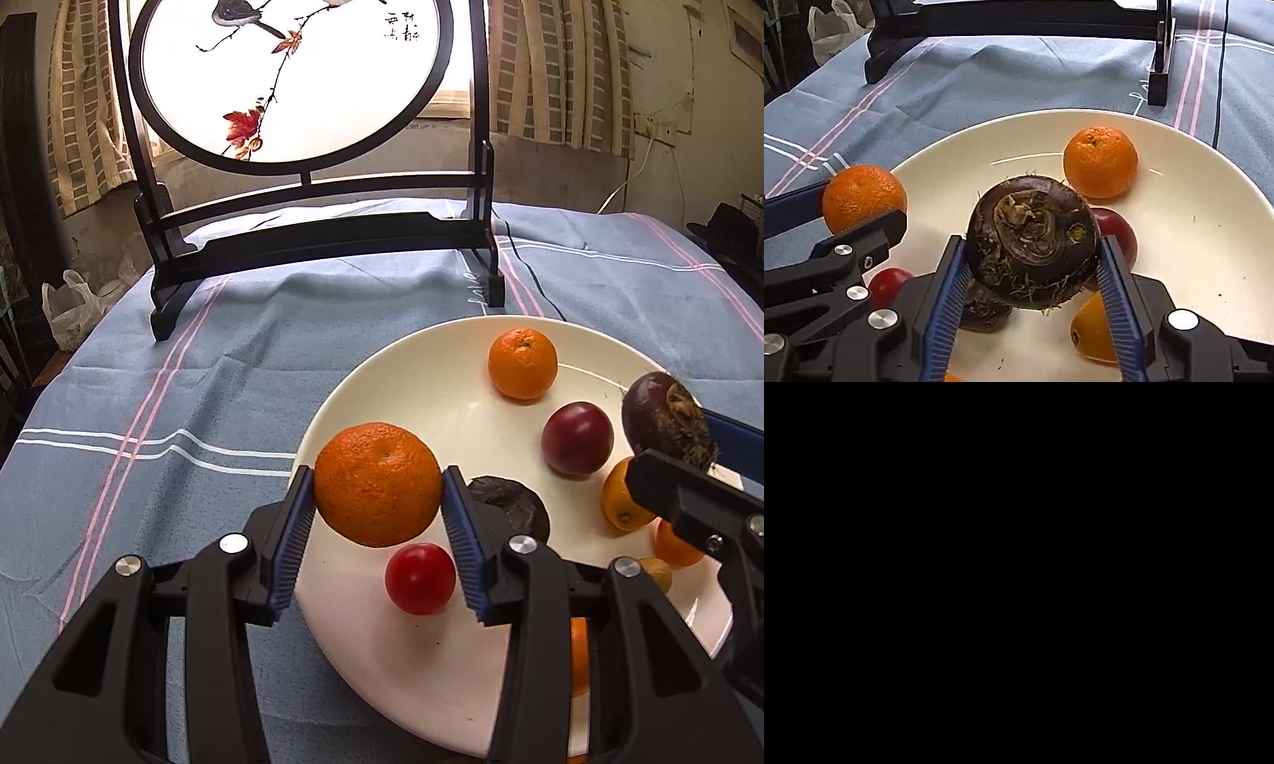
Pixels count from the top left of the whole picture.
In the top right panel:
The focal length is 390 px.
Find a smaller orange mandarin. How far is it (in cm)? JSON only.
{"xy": [1100, 160], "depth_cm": 22.4}
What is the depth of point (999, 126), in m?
0.273
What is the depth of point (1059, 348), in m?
0.173
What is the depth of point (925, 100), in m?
0.371
